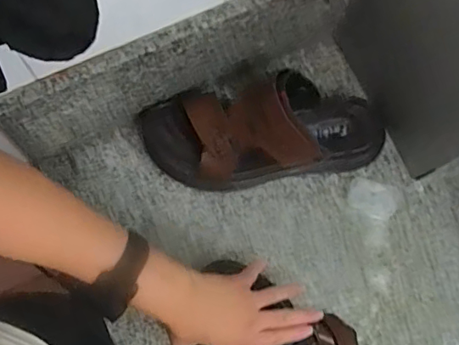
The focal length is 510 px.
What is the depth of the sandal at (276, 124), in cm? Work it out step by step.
Opposite edges: (145, 150), (374, 110)
True size ≈ 27.0 cm
Apparent size = √((374 - 145)² + (150 - 110)²) = 232 px
Depth = focal length × true size / apparent size = 510 × 27.0 / 232 = 59.4 cm
